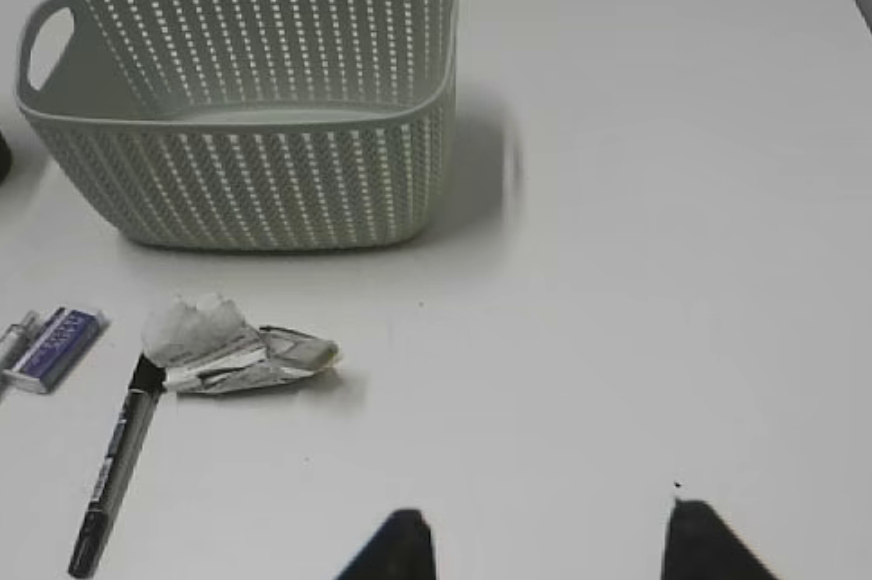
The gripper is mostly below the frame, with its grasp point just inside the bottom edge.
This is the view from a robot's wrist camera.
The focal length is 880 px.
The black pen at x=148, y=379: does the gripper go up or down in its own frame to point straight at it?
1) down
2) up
1
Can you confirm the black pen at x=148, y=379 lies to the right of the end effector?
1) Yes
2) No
2
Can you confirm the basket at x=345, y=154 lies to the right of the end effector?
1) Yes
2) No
2
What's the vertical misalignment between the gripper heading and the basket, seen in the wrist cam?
Up by 4 mm.
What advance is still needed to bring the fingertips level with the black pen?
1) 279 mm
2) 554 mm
1
